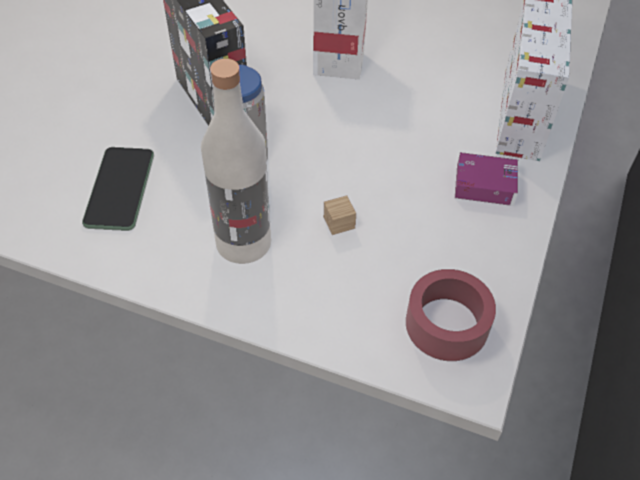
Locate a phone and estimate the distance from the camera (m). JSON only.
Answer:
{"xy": [118, 189], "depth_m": 1.092}

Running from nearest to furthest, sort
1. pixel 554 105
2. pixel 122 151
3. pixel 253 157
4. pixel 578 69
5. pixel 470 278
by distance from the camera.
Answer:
1. pixel 253 157
2. pixel 470 278
3. pixel 554 105
4. pixel 122 151
5. pixel 578 69

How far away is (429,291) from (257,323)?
22.1 centimetres

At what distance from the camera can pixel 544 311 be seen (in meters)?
1.763

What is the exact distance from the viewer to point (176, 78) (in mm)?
1248

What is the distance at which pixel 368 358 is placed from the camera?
0.940 m

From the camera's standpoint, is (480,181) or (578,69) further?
(578,69)

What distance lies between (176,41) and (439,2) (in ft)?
1.669

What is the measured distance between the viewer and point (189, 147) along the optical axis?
1.156 meters

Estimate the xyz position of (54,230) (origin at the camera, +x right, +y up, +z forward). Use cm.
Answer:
(-36.6, 1.3, 105.5)

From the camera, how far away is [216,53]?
41.03 inches

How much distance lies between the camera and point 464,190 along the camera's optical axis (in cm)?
108.3

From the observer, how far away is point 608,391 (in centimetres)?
141.7

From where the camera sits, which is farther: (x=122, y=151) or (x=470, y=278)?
(x=122, y=151)

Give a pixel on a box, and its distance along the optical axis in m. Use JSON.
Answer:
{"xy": [535, 78], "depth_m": 1.032}

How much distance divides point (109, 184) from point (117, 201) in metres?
0.036

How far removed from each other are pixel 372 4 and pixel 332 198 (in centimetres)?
46.8

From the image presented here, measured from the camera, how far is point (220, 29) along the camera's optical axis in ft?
3.360

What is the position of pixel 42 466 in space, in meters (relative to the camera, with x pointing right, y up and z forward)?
(-0.553, -0.451, 1.524)
